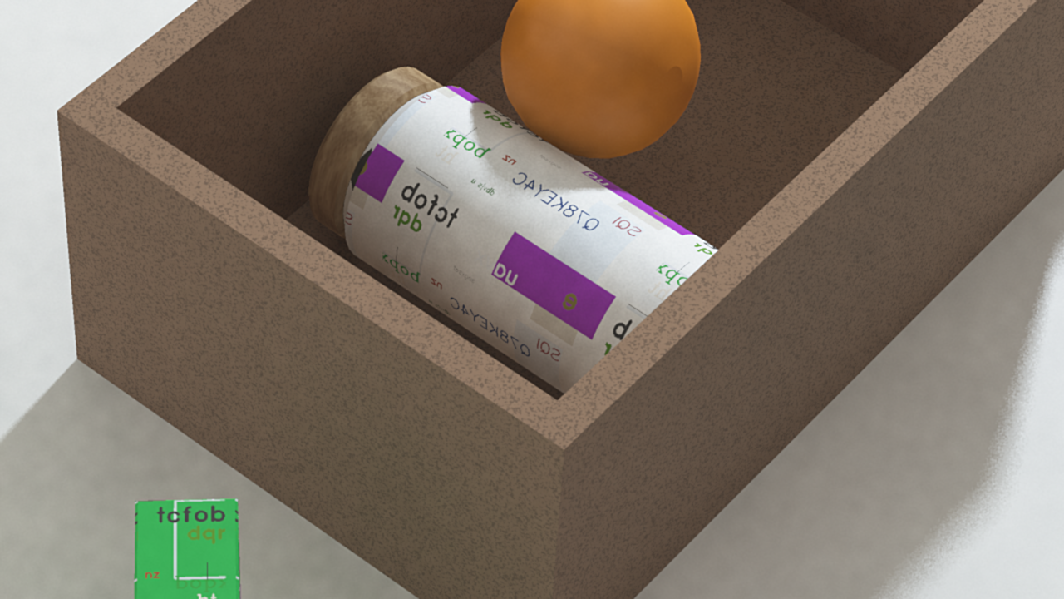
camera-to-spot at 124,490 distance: 1.190 m
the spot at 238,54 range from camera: 1.178 m
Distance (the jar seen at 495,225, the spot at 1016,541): 0.196 m
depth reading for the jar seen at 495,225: 1.185 m
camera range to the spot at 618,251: 1.173 m
